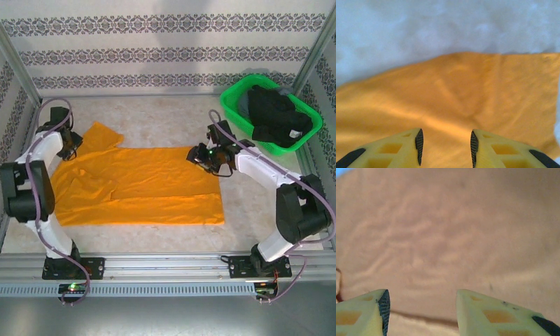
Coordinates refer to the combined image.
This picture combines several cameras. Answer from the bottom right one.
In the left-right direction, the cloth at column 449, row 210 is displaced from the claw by 2.8 cm to the right.
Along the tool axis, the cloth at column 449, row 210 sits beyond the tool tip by 10.5 cm.
